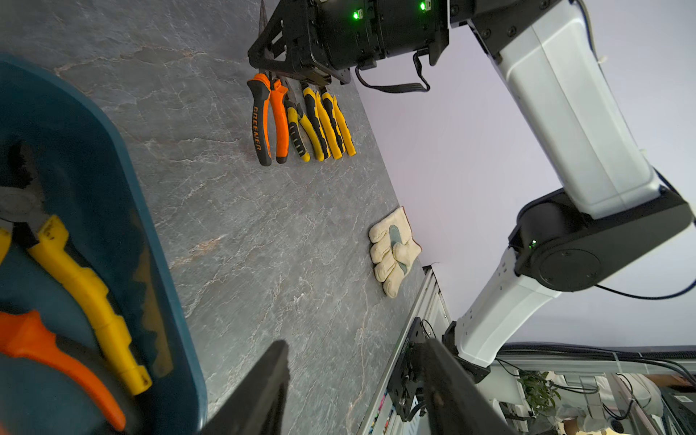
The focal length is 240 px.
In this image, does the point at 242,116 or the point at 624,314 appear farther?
the point at 624,314

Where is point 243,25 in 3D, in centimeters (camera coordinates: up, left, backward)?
(27.1, 16.5, -37.4)

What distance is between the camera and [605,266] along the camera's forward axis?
0.745ft

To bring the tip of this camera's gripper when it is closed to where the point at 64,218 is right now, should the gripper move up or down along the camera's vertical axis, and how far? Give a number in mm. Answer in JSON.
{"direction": "up", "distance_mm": 48}

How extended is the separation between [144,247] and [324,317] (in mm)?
240

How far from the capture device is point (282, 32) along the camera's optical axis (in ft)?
0.71

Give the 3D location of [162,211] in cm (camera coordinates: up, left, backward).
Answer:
(0.2, 17.0, -21.9)

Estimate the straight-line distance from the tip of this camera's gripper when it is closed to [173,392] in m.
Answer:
0.15

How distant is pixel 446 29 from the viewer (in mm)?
199

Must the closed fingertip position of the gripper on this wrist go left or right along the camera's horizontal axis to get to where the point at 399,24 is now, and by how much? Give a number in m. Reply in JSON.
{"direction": "right", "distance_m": 0.039}

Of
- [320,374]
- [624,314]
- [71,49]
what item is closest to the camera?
[71,49]

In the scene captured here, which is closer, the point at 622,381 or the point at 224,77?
the point at 224,77

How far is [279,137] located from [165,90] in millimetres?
120

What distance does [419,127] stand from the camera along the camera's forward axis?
2.114 ft

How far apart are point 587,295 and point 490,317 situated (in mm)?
473

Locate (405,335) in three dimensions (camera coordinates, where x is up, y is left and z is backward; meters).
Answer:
(-0.240, -0.115, -0.518)

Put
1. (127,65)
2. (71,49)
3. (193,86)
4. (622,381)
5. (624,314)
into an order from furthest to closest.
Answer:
(622,381), (624,314), (193,86), (127,65), (71,49)

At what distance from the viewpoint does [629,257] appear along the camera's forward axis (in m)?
0.22

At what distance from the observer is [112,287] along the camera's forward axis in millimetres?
177

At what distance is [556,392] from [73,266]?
1.04m

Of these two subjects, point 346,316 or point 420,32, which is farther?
point 346,316

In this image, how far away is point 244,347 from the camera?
0.804 ft

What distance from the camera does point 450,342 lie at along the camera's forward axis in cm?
39.3

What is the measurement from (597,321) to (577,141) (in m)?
0.64

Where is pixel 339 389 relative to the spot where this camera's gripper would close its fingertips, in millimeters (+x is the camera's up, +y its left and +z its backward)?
(-170, 16, -234)

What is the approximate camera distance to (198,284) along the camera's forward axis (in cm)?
22.7

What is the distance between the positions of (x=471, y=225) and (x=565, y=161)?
1.563ft
